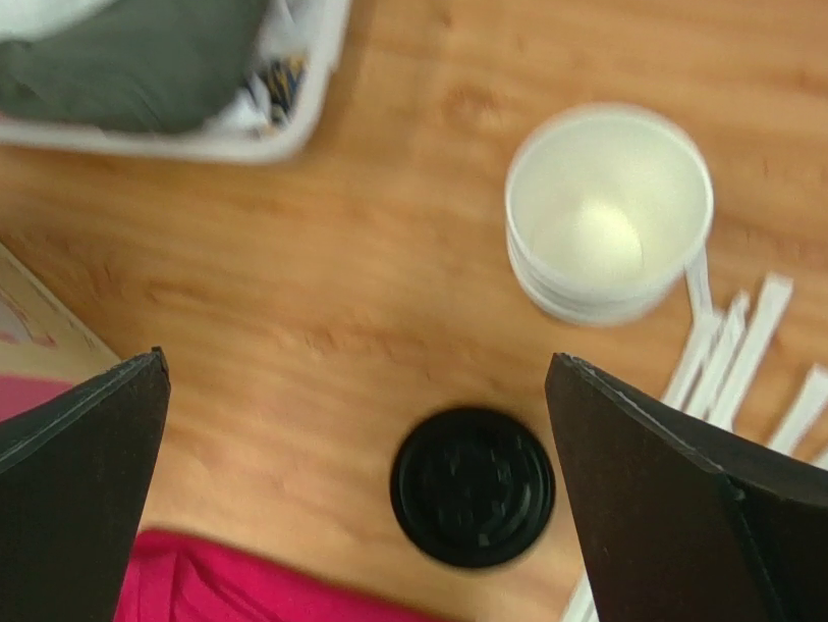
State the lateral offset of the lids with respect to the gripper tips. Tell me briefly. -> It comes to 6.6 cm to the right.
